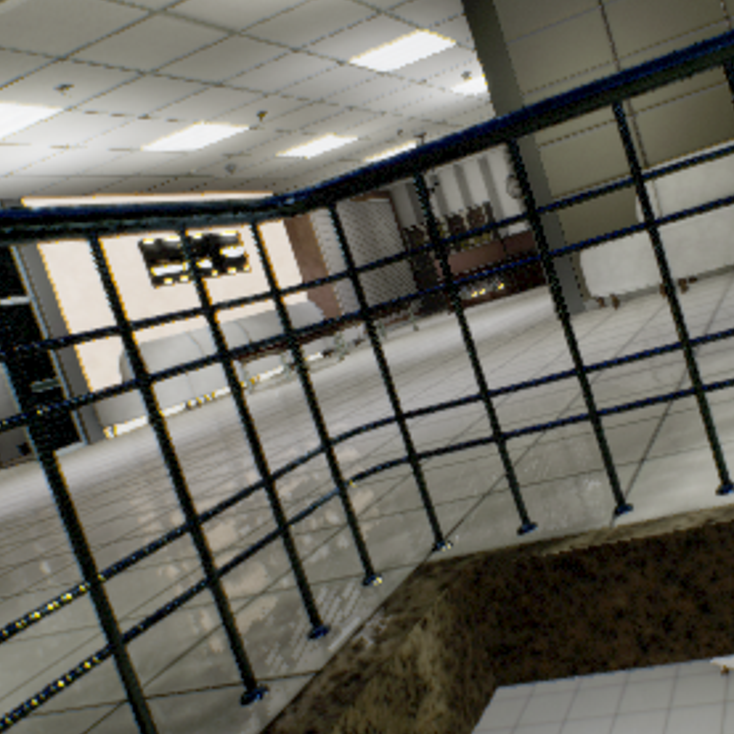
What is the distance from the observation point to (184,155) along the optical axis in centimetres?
1195

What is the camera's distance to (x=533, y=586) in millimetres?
1924

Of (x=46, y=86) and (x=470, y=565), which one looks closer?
(x=470, y=565)

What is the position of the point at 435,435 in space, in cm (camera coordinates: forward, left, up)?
(391, -35, -31)

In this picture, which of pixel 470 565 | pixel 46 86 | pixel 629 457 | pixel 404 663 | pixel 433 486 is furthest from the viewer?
pixel 46 86

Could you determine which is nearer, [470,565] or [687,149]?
[470,565]

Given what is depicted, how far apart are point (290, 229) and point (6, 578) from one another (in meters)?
13.7

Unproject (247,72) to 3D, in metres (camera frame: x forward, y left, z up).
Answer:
(8.98, 1.12, 3.02)

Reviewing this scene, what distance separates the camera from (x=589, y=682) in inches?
322

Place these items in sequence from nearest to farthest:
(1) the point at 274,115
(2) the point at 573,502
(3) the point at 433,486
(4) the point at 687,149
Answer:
(2) the point at 573,502 → (3) the point at 433,486 → (4) the point at 687,149 → (1) the point at 274,115

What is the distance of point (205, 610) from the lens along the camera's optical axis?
2447 millimetres

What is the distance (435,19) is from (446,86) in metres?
3.13

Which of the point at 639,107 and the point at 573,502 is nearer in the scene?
the point at 573,502

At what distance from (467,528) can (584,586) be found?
494mm

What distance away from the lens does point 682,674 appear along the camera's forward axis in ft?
25.1

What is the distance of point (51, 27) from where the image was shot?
6.76 meters

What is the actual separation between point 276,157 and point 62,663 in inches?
471

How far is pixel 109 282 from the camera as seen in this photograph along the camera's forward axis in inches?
65.9

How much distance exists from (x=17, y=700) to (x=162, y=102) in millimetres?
7946

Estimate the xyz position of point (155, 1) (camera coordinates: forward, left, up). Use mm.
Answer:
(6689, 1500, 2742)

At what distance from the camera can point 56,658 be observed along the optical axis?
8.23 feet

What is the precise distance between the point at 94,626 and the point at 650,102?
6360 millimetres

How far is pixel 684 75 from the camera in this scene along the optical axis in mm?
1707
